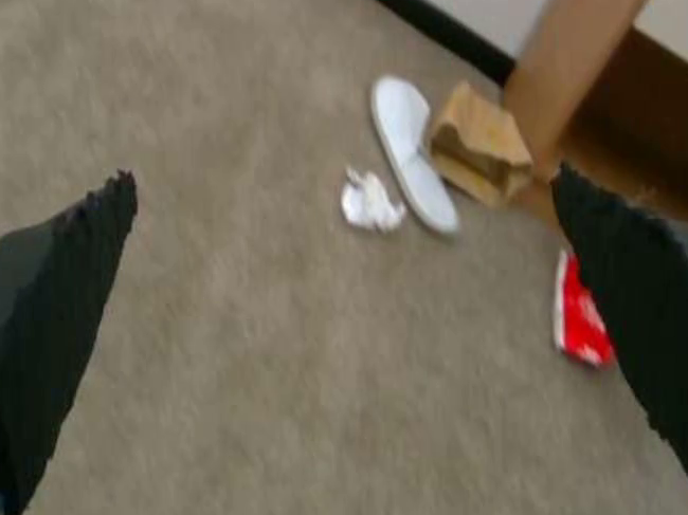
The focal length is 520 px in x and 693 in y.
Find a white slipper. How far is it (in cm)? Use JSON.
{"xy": [401, 110], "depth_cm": 87.3}
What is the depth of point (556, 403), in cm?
67.0
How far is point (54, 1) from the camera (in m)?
0.74
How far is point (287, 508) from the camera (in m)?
0.48
